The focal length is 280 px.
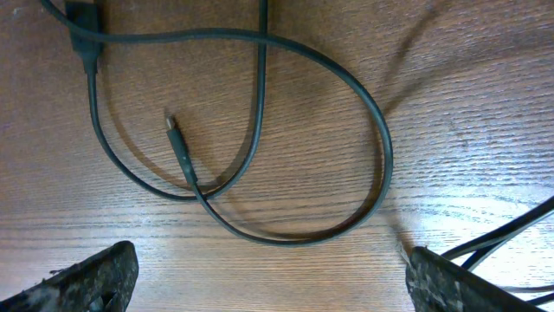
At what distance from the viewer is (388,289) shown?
0.590ft

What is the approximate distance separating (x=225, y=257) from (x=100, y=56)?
0.153 meters

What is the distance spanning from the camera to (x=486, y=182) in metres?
0.140

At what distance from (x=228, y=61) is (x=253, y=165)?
0.199 feet

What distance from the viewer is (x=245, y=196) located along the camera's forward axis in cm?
17.8

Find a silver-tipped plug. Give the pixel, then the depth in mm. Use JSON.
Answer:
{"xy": [176, 138], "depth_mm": 169}

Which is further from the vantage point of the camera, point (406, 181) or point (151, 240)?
point (151, 240)

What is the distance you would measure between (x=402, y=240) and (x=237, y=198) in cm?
10.3

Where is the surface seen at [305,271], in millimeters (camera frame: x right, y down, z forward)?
(21, 79, 190)

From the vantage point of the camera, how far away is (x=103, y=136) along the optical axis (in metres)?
0.185

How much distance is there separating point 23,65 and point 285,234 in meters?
0.203

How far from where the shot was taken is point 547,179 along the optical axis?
13.4cm

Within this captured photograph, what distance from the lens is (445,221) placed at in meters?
0.153

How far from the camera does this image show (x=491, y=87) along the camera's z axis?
12.5 centimetres

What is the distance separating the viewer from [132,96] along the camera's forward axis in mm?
170

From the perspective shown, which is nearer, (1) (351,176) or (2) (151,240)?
(1) (351,176)

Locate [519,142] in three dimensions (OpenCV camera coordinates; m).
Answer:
(0.115, -0.006, 0.130)
